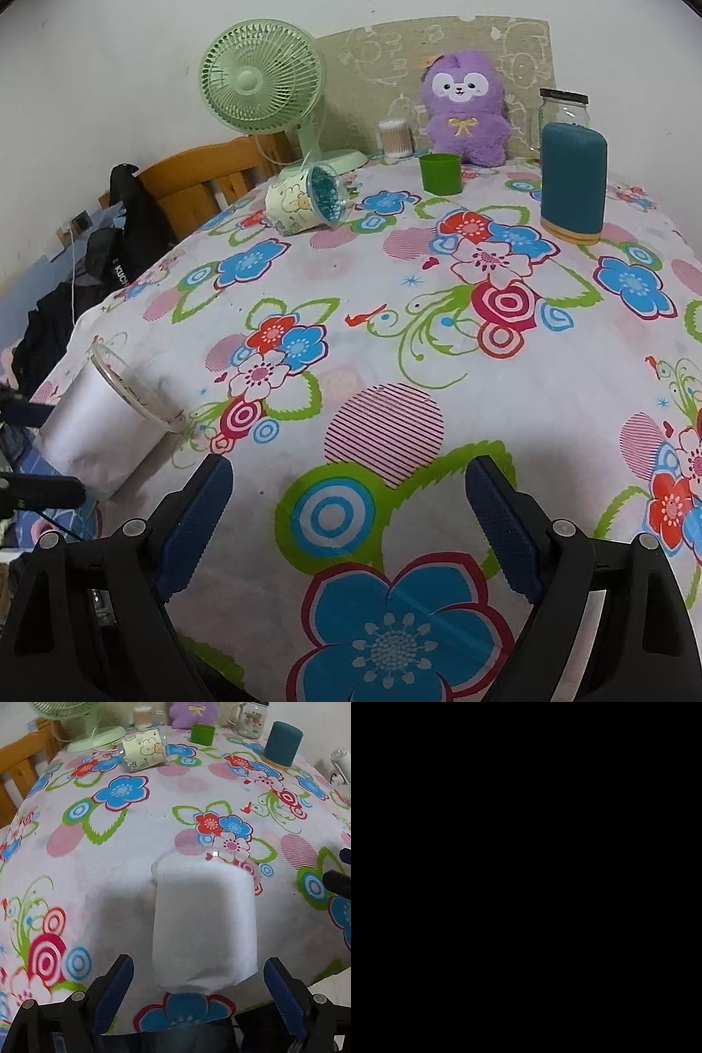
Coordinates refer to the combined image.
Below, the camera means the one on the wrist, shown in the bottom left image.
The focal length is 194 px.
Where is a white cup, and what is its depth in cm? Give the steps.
Pixel: (204, 921)
Edges: (154, 923), (256, 923)
Apparent size = 256 - 154 = 102 px
Physical size ~ 8.7 cm
Depth = focal length * physical size / apparent size = 194 * 8.7 / 102 = 16.5 cm
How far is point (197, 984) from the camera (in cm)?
13.9
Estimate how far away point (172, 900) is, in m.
0.164
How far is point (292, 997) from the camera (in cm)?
7.2
